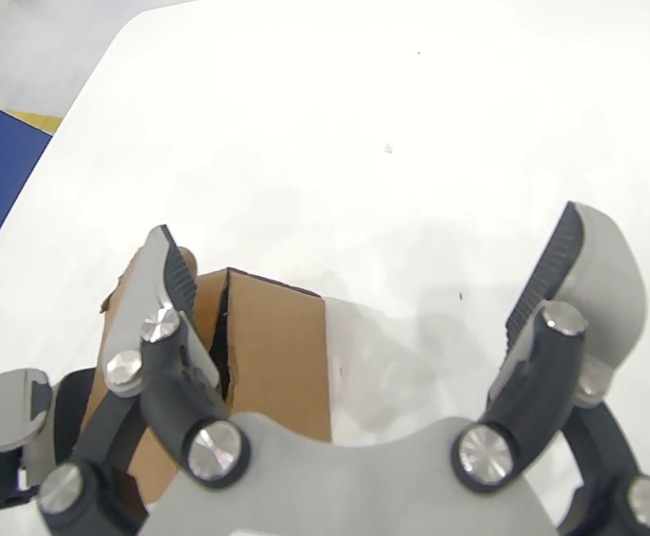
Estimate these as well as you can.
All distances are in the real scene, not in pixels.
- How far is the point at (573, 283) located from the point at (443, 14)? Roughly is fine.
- about 253 millimeters
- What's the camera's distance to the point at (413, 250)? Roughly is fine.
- about 209 millimeters
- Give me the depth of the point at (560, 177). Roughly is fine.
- about 180 millimeters
